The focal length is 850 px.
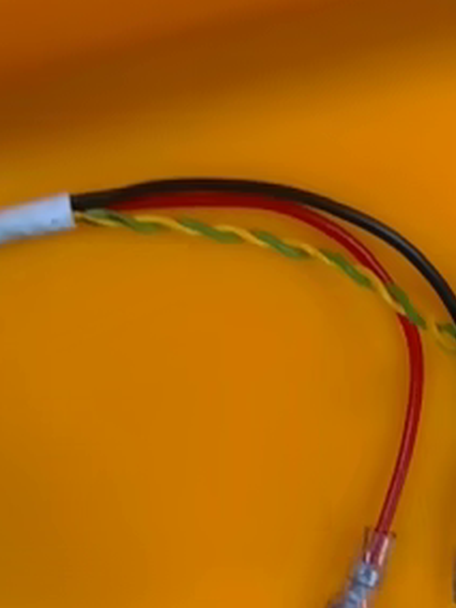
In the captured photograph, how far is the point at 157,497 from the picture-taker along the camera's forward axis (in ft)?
0.409

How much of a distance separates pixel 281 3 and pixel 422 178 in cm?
2.9

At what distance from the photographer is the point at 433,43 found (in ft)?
0.378

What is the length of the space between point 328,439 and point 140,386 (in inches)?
1.12

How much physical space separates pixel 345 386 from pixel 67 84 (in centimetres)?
5.6

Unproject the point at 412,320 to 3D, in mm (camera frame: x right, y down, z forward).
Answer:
(25, 2, 113)

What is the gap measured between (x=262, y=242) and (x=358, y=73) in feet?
0.085

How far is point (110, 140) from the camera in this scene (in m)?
0.119

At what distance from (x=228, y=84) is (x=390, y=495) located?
0.062 meters

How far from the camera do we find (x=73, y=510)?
0.411ft

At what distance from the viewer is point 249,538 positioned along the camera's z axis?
0.125 metres

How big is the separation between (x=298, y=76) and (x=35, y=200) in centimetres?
4.0

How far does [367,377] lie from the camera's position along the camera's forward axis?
0.397ft

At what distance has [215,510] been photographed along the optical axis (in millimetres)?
124

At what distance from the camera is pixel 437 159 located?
117mm

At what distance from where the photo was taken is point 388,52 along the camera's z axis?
0.379 feet

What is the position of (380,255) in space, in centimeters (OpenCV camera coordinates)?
(2.1, -0.7, 11.9)

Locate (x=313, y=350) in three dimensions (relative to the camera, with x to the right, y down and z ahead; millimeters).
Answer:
(12, 7, 121)
